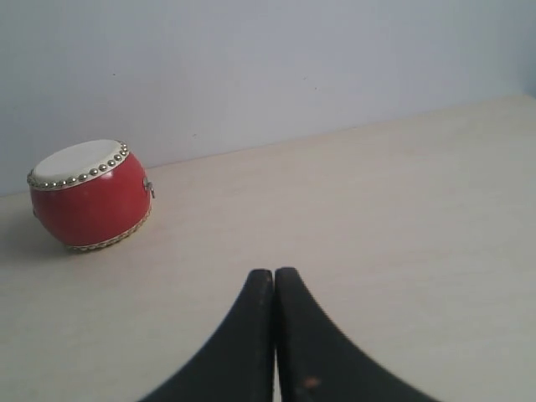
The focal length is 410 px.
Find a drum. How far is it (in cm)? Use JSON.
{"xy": [92, 192], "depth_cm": 47.8}
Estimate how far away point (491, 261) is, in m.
0.378
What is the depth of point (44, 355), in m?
0.385
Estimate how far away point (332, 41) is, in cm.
62.2
